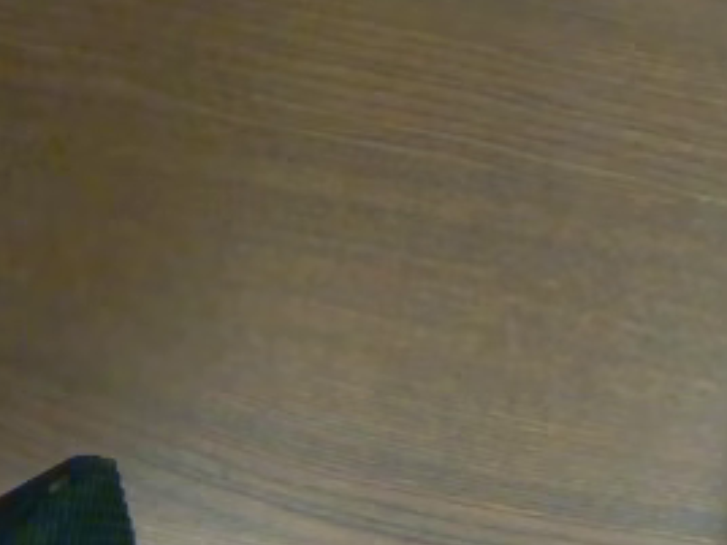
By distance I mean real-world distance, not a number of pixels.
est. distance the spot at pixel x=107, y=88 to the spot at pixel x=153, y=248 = 7 centimeters.
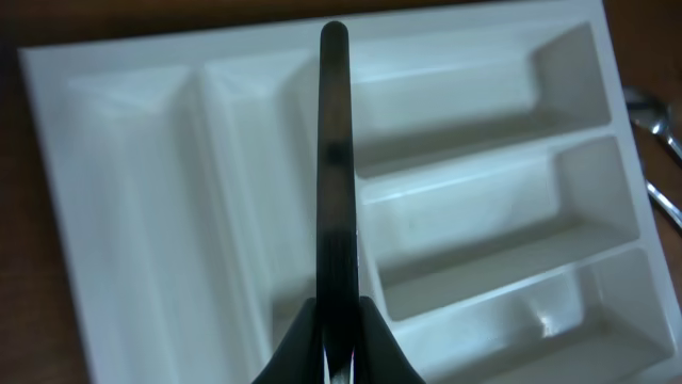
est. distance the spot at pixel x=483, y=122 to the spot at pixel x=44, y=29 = 36 centimeters.
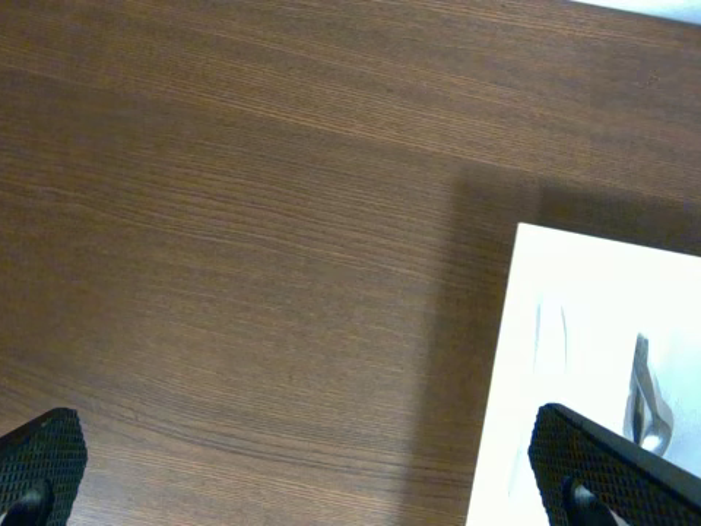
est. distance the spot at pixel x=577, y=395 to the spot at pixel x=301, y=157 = 29 centimeters.
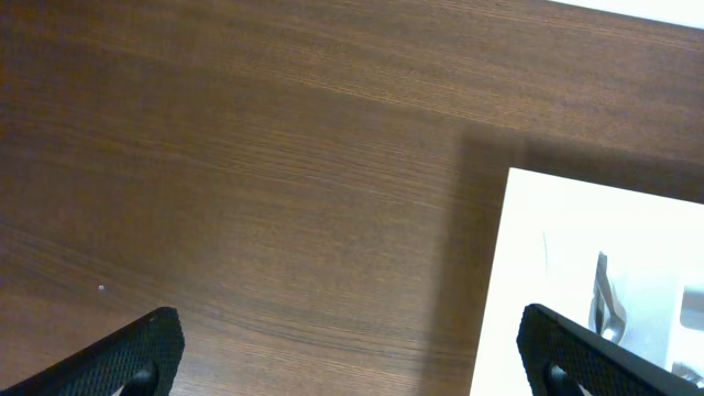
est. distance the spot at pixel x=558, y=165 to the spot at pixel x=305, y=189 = 27 centimeters.
